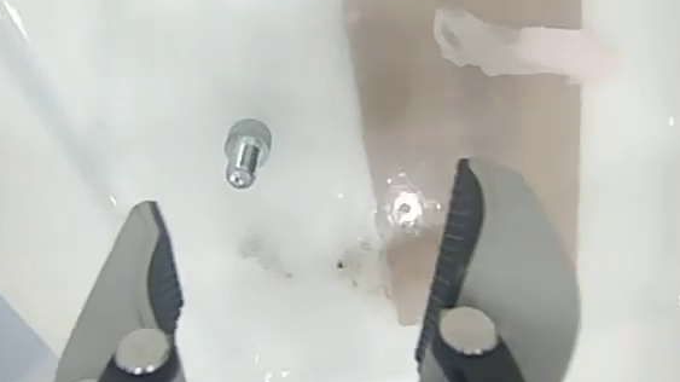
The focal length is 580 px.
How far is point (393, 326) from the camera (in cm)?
21.3
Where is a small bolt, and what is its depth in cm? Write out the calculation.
Position in the image: (248, 151)
Edges: (229, 183), (260, 121)
Apparent size = sqrt((260 - 229)**2 + (183 - 121)**2) = 69 px
Actual size ~ 2.0 cm
Distance from the camera = focal length * actual size / apparent size = 580 * 2.0 / 69 = 16.8 cm
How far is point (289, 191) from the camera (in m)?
0.18
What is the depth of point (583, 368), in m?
0.23
